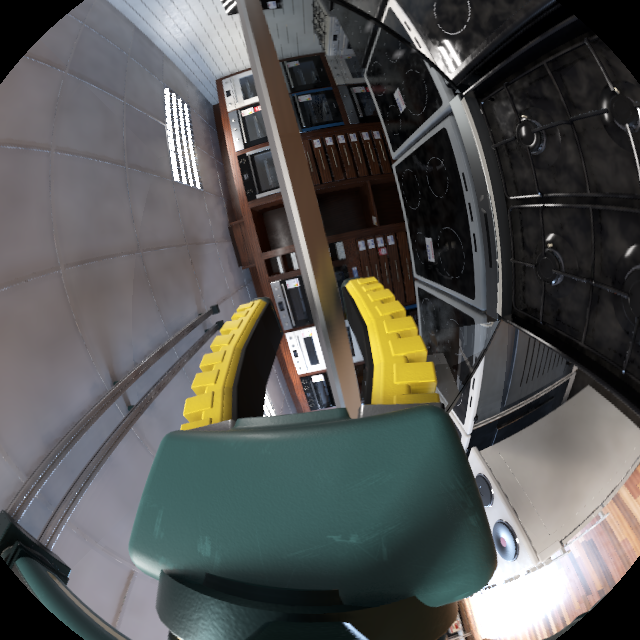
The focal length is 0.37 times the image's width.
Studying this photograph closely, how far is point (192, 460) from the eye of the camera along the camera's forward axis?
0.045m

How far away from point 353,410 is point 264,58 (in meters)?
0.242

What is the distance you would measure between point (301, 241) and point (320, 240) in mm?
11

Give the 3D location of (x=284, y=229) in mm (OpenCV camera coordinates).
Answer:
(-479, -1222, 3055)

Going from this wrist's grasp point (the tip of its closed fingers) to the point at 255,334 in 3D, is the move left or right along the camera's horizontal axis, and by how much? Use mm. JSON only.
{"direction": "left", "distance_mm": 26}

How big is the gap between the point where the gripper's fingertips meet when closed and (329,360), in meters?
0.030

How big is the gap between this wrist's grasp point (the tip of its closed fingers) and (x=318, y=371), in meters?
3.023

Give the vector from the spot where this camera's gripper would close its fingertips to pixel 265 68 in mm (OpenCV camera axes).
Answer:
(-26, -143, -59)

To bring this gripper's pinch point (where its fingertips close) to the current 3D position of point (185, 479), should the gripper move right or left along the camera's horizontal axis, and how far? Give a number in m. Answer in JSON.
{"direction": "left", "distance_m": 0.025}

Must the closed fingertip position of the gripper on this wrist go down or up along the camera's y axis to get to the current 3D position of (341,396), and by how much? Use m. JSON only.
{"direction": "down", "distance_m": 0.054}

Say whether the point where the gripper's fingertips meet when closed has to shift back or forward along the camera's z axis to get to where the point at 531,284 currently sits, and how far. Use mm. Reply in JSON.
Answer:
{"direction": "forward", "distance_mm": 265}

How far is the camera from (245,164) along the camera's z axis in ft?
7.218

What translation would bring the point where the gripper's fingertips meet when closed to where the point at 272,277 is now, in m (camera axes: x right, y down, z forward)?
(-0.537, -0.482, 2.532)

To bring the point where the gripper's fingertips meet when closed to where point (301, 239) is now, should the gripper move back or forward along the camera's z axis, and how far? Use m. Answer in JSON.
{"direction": "back", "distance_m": 0.022}

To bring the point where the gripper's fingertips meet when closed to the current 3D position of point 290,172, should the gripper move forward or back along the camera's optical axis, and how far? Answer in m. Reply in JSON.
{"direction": "back", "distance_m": 0.034}

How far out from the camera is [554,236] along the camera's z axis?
293 millimetres

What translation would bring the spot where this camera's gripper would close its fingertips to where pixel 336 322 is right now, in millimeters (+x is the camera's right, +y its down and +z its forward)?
(15, 6, -2)

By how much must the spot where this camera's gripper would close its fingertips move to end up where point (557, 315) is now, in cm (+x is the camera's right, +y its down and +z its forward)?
(51.6, -0.5, 19.4)

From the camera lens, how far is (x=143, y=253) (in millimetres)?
1149

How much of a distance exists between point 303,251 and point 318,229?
0.015 meters
